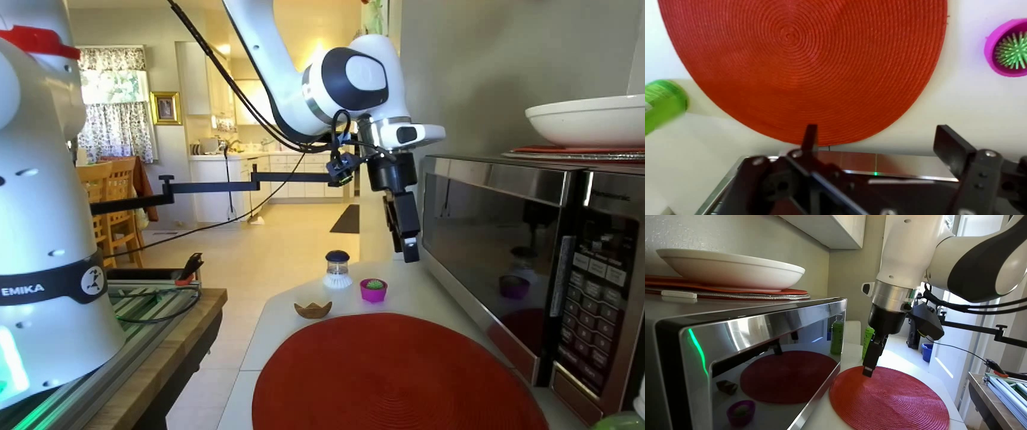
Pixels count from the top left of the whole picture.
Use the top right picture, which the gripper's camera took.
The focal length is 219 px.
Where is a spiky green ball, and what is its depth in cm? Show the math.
Location: (1015, 50)
Opposite edges: (1010, 37), (1010, 68)
Span in the image = 68 - 37 = 31 px
True span ~ 3.3 cm
Depth = focal length * true span / span in the image = 219 * 3.3 / 31 = 23.3 cm
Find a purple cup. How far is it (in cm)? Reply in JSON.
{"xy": [990, 54], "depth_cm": 23.0}
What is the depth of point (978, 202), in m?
0.074
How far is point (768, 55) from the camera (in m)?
0.308
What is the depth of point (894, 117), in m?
0.320
